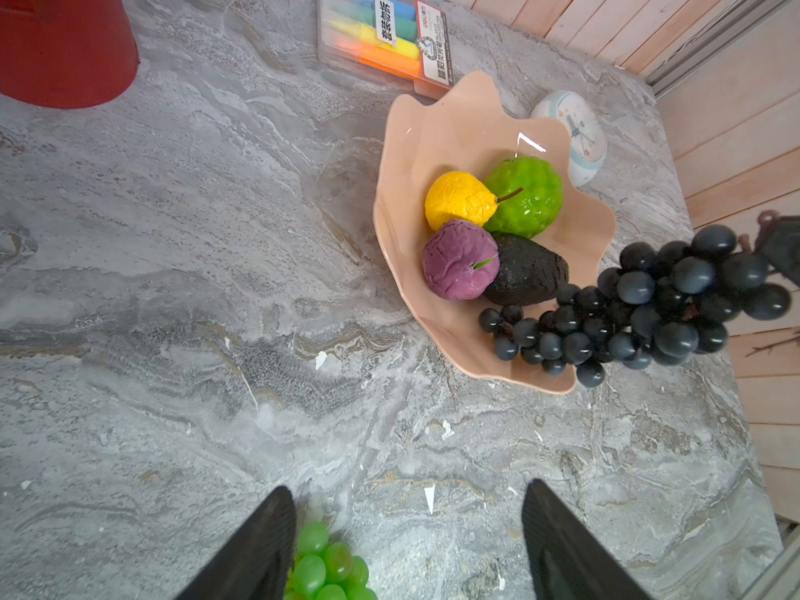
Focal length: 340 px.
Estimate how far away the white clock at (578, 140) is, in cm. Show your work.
Physical size ≈ 10.1 cm
Edge pixels: (550, 94), (597, 171)
Size in pixels = √((597 - 550)² + (171 - 94)²) = 90 px
Distance = focal length × physical size / size in pixels = 340 × 10.1 / 90 = 38.2 cm
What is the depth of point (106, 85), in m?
0.214
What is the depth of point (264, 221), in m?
0.250
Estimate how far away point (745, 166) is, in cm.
54.7
